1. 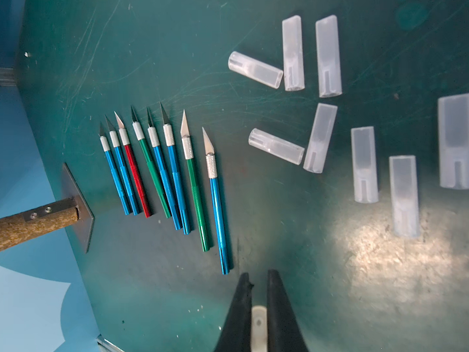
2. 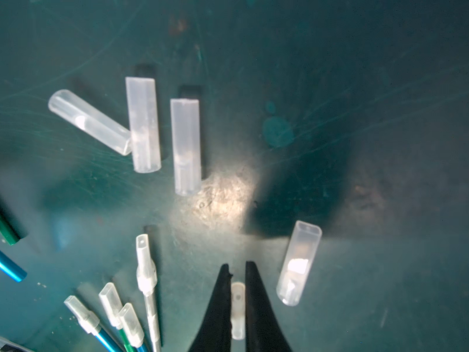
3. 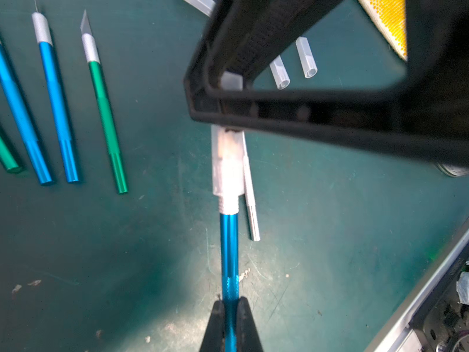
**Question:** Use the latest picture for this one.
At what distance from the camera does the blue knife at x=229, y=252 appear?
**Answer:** 8.4 centimetres.

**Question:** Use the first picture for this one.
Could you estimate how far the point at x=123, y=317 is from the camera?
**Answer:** 46.5 centimetres.

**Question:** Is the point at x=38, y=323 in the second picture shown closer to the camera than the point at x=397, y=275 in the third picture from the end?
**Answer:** Nope.

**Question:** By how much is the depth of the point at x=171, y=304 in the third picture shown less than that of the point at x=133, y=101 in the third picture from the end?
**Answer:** 13.2 centimetres.

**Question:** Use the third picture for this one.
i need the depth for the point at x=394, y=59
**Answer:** 26.9 centimetres.

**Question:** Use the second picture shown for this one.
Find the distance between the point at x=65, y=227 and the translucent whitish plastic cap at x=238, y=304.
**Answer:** 15.1 centimetres.

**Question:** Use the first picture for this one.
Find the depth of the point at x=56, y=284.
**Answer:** 62.7 centimetres.

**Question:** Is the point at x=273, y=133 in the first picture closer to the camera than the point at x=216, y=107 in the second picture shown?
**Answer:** Nope.

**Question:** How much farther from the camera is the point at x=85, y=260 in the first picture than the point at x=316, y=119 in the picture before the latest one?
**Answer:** 47.2 centimetres.

